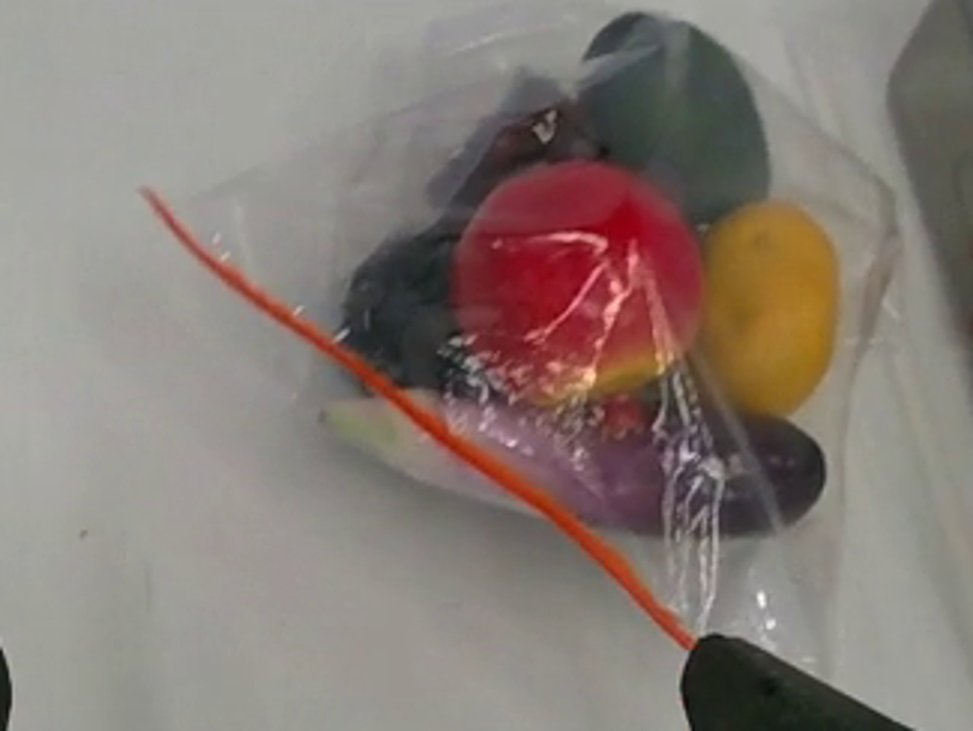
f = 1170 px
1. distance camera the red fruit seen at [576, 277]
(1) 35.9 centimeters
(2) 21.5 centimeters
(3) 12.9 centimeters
1
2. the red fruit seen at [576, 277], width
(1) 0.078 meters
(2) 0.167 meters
1
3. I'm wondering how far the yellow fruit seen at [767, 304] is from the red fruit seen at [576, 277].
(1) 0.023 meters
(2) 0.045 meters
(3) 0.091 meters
3
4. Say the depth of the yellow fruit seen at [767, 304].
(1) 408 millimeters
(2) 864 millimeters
1
